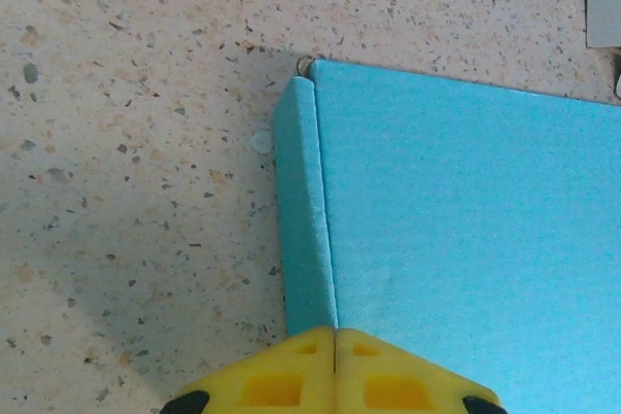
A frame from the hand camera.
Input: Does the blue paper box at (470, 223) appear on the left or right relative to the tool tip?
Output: Right.
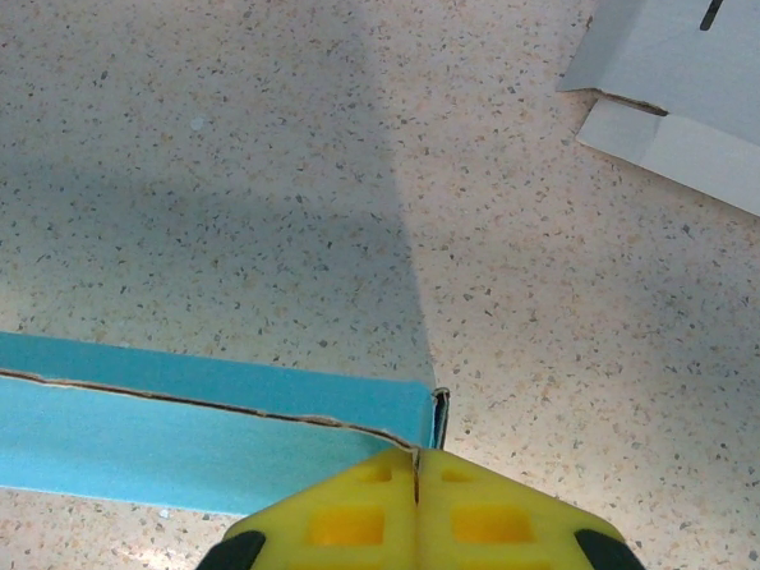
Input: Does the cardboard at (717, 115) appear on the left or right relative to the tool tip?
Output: Right.
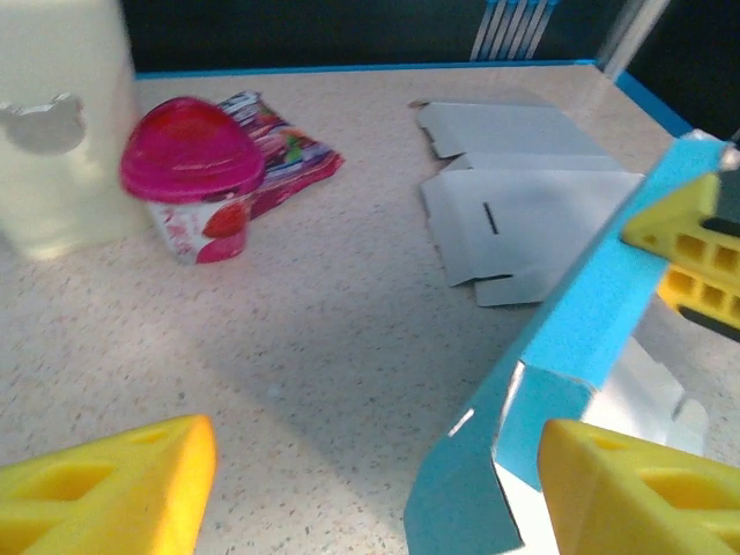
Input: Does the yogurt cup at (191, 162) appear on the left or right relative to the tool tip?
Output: Left.
